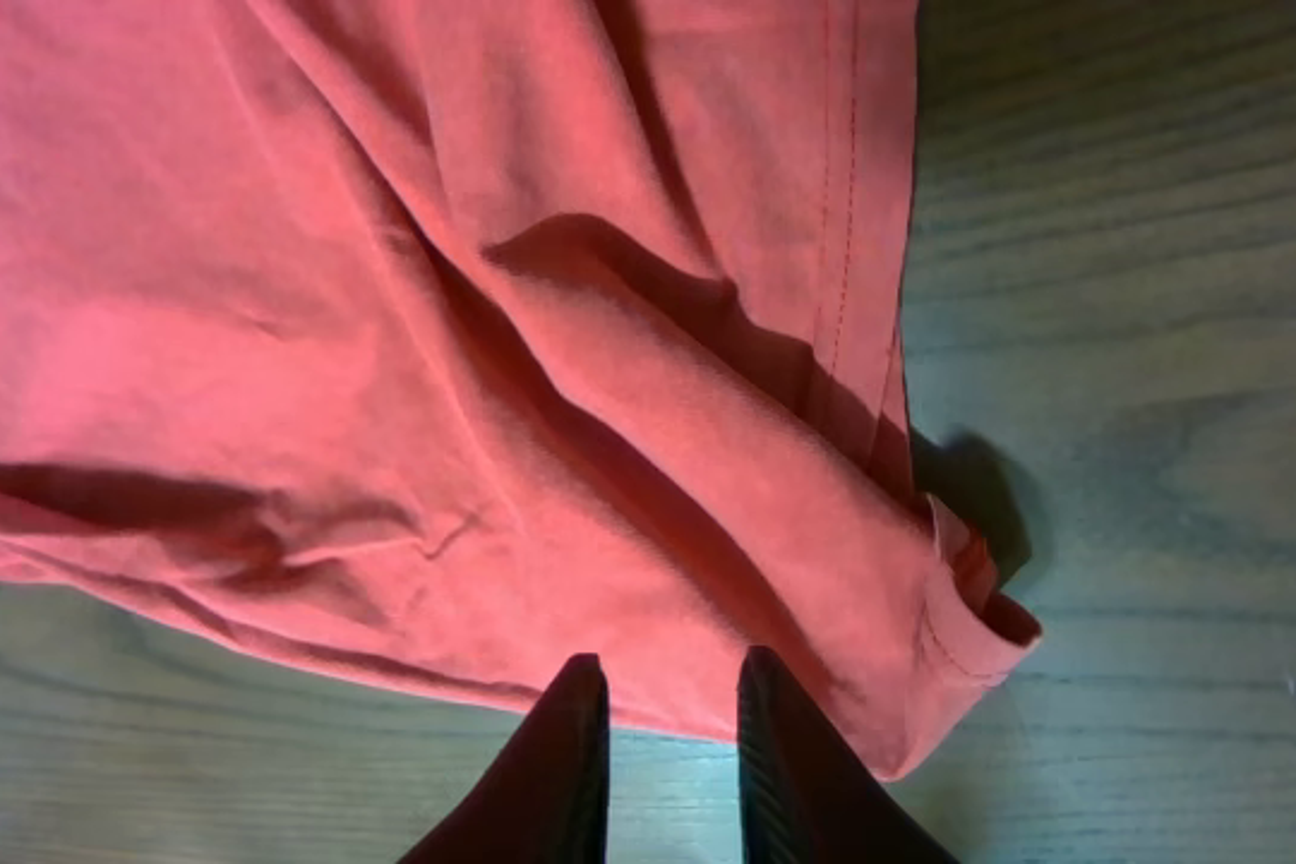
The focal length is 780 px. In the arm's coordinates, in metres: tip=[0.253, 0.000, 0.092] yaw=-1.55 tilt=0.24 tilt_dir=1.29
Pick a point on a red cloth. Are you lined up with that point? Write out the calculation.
Red cloth: pixel (404, 363)
Going straight down, the gripper lands at: (762, 438)
Error right in the picture ≈ -0.099 m
Error up in the picture ≈ 0.008 m
Picture right, in the arm's axes = (cos(yaw), sin(yaw)) = (cos(-1.55), sin(-1.55)) = (0.021, -1.000)
Picture up, in the arm's axes = (-sin(yaw), cos(yaw)) = (1.000, 0.021)
Move = error right × picture right + error up × picture up = -0.099 × (0.021, -1.000) + 0.008 × (1.000, 0.021) = (0.006, 0.099) m
New position = tip + move = (0.253, 0.000) + (0.006, 0.099) = (0.259, 0.099) m
Length of the move = √(0.006² + 0.099²) = 0.099 m
Lined up (within 0.02 m)? 0.099 ≥ 0.02, so no
